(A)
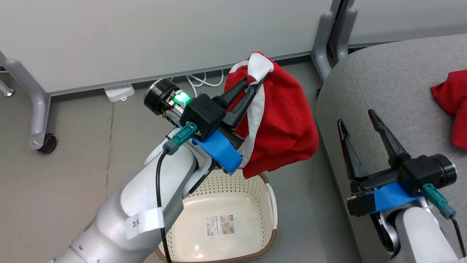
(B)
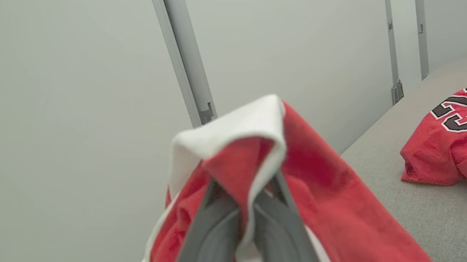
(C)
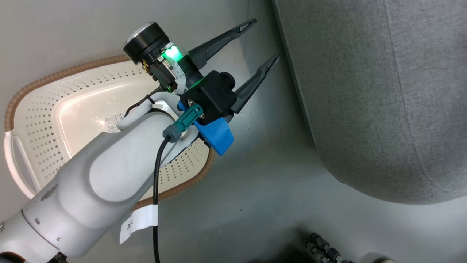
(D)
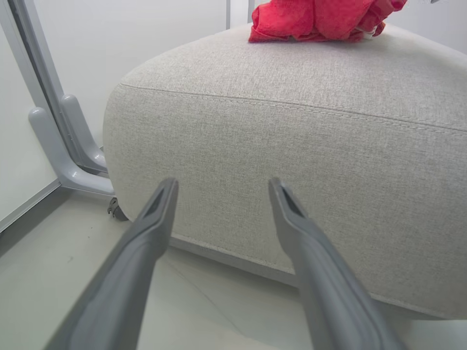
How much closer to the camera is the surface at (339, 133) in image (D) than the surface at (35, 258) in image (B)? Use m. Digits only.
0.318
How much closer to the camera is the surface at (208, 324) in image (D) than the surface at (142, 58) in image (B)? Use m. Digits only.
0.258
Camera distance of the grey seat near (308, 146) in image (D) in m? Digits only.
0.222
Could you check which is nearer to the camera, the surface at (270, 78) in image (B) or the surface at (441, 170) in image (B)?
surface at (441, 170) in image (B)
